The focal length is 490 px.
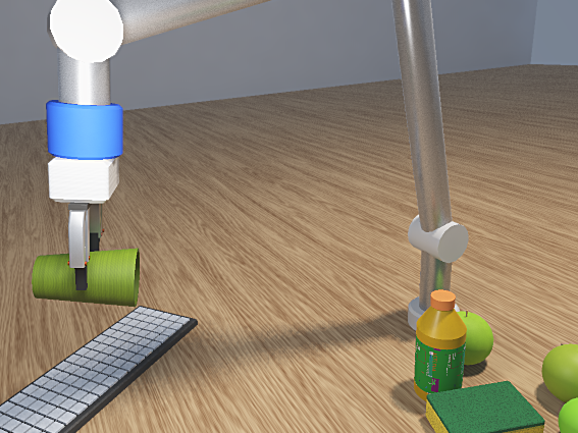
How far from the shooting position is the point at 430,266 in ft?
2.528

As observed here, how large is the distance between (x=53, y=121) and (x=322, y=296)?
601 millimetres

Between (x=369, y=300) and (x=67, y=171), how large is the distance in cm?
60.9

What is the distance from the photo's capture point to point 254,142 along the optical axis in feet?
7.558

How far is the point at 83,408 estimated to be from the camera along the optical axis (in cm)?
65.8

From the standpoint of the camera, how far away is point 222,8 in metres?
0.506

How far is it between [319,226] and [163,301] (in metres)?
0.472

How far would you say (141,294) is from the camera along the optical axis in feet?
3.203

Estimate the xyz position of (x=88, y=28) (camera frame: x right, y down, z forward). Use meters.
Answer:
(-0.181, -0.170, 0.440)

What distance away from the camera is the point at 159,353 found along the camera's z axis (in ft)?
2.541

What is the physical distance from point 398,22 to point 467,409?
1.597 ft

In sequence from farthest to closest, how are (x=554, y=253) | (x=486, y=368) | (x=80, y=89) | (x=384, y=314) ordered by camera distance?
(x=554, y=253)
(x=384, y=314)
(x=486, y=368)
(x=80, y=89)

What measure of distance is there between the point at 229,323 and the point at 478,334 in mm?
407

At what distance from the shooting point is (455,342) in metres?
0.620

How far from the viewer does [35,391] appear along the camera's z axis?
69.4cm

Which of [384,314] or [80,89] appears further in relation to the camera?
[384,314]

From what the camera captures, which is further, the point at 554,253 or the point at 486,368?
the point at 554,253

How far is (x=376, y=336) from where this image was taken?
805 mm

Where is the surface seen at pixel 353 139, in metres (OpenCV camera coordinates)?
(0.294, -0.354, 2.251)

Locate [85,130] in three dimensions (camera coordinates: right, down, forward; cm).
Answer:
(-19.2, -8.1, 46.2)

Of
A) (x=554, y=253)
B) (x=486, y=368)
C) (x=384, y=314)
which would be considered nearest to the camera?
(x=486, y=368)

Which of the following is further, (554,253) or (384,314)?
(554,253)

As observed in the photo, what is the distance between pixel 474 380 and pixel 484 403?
9.3cm
